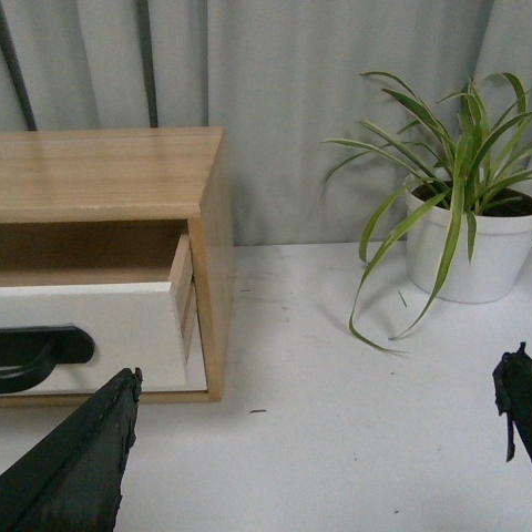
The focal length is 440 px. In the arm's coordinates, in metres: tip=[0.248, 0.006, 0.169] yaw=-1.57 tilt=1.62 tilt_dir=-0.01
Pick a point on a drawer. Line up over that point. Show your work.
Drawer: pixel (54, 334)
Where the gripper would land: below the picture
Gap right in the picture ≈ -0.136 m
Gap up in the picture ≈ 0.140 m
Picture right, in the arm's axes = (cos(yaw), sin(yaw)) = (cos(-1.57), sin(-1.57)) = (0.001, -1.000)
Picture up, in the arm's axes = (-sin(yaw), cos(yaw)) = (1.000, 0.001)
Move = gap right × picture right + gap up × picture up = -0.136 × (0.001, -1.000) + 0.140 × (1.000, 0.001) = (0.140, 0.136) m
Goal = tip + move = (0.248, 0.006) + (0.140, 0.136) = (0.388, 0.142) m
Distance to move = √(0.140² + 0.136²) = 0.195 m
Lined up before moving (within 0.02 m)? 0.195 ≥ 0.02, so no
